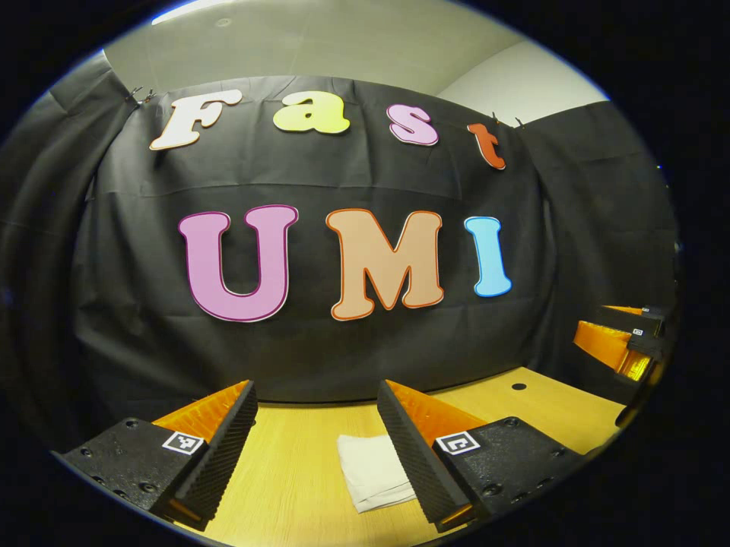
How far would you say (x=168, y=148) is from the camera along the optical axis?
0.455m

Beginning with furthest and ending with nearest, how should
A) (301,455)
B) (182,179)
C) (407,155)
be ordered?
(407,155) > (182,179) > (301,455)

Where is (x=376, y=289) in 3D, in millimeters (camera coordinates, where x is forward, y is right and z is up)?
(638, 32, -48)

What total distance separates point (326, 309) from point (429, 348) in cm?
34.4

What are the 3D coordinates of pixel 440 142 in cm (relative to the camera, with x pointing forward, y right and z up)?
(71.1, 28.6, 51.2)

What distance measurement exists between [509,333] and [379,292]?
1.815 feet

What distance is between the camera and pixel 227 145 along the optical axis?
51.9 cm

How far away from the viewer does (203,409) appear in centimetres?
7.7

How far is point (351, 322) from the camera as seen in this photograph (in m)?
0.628

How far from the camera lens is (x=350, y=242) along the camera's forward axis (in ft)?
1.978

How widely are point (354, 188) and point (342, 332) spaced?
43.2 cm

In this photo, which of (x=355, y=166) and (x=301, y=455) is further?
(x=355, y=166)

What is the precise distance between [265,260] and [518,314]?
0.876 meters

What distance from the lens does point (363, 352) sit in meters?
0.649

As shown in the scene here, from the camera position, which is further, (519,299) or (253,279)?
(519,299)

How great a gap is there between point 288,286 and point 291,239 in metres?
0.128

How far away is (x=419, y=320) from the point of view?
0.687 m

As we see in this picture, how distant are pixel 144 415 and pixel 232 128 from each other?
108.2 cm

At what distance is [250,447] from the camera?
0.375m

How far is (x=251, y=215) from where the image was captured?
0.524 m

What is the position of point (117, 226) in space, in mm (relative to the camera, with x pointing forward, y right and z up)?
(394, -665, 161)

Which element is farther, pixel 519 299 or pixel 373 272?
pixel 519 299

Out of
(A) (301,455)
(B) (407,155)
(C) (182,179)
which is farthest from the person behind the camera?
(B) (407,155)
